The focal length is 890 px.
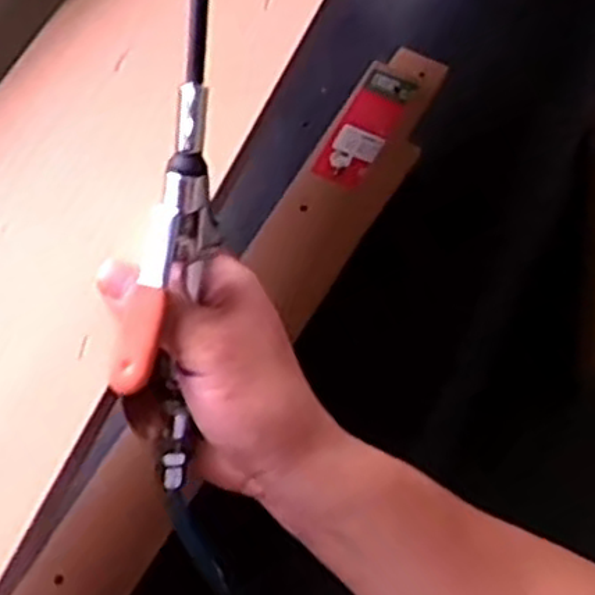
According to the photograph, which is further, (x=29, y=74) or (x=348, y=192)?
(x=348, y=192)

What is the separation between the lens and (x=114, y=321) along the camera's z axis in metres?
0.400

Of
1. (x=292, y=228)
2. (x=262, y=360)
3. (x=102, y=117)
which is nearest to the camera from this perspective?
(x=262, y=360)

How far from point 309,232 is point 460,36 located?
503mm

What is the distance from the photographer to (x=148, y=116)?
44.6cm

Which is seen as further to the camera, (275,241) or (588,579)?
(275,241)

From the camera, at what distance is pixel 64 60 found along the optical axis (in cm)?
45.8

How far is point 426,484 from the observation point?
17.01 inches

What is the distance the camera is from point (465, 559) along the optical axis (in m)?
0.429

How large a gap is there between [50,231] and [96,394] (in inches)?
3.18

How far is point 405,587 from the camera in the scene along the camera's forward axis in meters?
0.429

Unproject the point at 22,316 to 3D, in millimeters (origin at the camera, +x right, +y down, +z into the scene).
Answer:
(-121, 8, 399)

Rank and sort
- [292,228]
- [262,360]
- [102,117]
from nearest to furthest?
[262,360] → [102,117] → [292,228]

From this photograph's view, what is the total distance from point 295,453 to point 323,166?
51.0cm

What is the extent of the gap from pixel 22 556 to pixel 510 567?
22.3cm

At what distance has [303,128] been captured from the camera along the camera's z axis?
1045 millimetres

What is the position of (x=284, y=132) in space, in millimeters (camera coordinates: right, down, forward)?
(-16, -194, 1034)

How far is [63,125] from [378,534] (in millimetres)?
249

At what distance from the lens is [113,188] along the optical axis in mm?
430

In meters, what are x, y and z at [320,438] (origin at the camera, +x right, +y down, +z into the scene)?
(0.011, 0.064, 0.416)

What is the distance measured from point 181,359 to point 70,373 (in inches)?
1.92

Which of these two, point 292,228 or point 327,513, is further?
point 292,228

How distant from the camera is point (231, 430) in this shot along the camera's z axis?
1.290 ft
